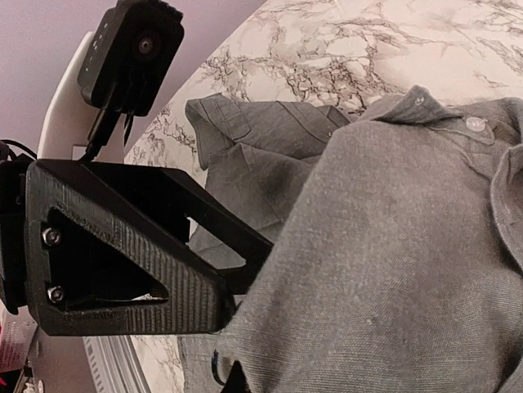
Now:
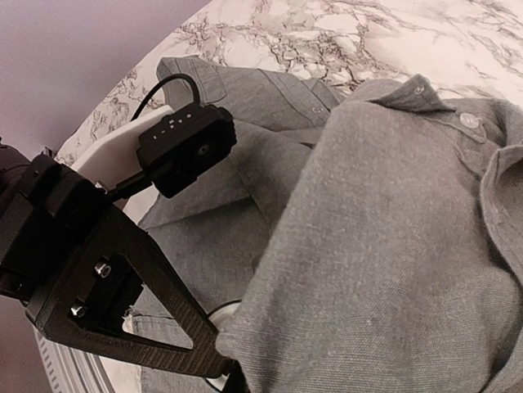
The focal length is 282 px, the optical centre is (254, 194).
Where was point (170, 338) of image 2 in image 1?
[202, 354]
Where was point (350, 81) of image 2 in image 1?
[361, 108]
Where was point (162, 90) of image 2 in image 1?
[192, 128]
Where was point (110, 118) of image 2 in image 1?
[148, 153]
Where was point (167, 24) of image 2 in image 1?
[196, 59]
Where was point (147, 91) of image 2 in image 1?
[180, 127]
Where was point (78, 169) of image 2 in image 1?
moved
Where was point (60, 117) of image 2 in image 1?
hidden
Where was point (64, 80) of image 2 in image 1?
hidden
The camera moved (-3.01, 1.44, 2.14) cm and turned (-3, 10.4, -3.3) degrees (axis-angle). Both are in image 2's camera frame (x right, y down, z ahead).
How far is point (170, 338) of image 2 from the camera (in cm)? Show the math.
In image 1: (202, 354)
Lens distortion: too large to triangulate
Depth ≈ 21.2 cm
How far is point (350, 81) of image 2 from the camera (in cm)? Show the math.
In image 1: (361, 108)
Lens distortion: too large to triangulate
Depth ≈ 24.7 cm
